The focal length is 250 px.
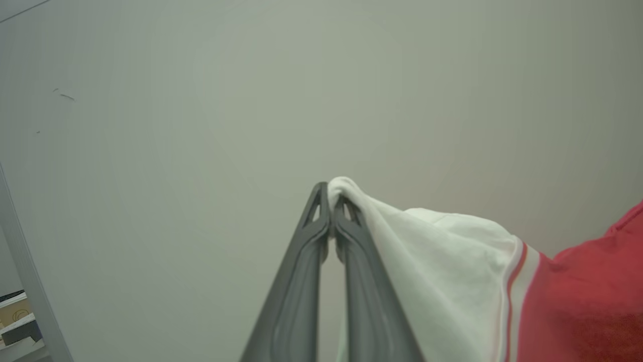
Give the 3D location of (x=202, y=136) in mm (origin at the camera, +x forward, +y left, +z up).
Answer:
(360, 176, 52)

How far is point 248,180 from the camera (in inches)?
14.90

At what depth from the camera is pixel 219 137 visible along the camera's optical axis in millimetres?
354

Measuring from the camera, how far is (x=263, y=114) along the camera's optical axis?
1.181 ft

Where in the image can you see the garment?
(583,297)

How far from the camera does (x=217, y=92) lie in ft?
1.176

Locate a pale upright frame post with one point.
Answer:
(25,271)

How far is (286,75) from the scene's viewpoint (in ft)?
1.182

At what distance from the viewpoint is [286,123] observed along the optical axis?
36.0 centimetres

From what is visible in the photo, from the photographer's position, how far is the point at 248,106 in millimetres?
359

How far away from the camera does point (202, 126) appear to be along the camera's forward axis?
36.0cm
